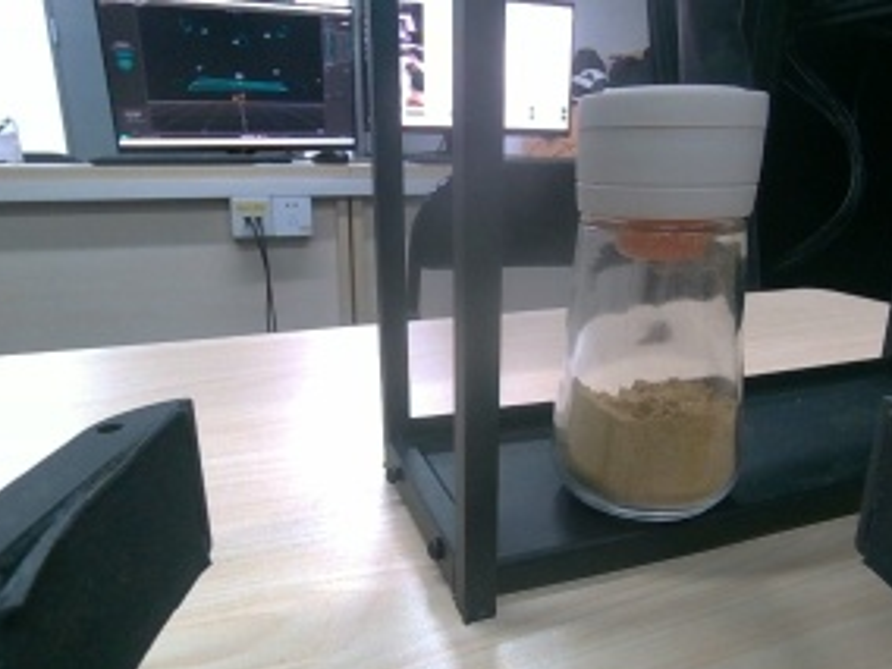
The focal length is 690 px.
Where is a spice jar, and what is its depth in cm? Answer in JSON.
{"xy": [648, 416], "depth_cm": 24.4}
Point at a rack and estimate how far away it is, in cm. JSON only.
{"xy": [513, 538], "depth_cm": 25.9}
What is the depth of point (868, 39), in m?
1.529
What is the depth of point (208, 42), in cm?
174.7
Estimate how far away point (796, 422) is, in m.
0.363
